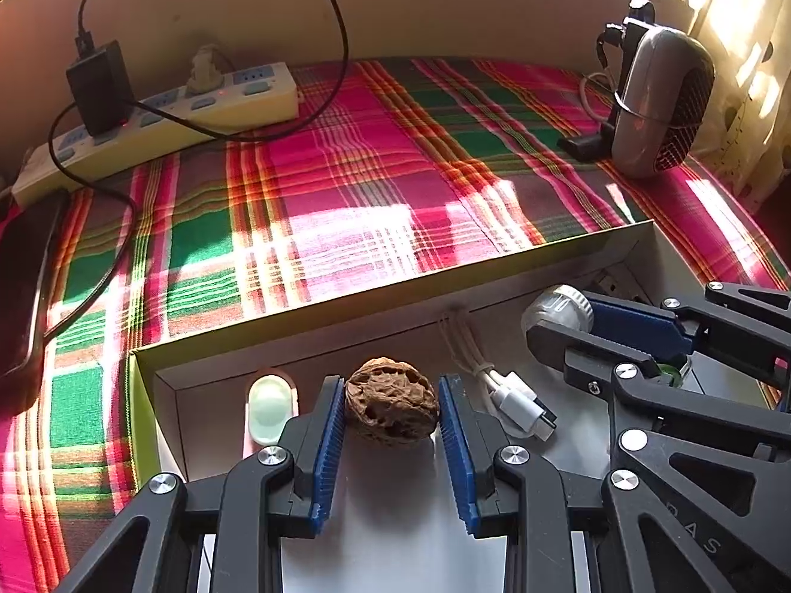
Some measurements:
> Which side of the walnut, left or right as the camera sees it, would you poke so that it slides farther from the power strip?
Left.
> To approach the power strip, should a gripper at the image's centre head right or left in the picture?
Left.
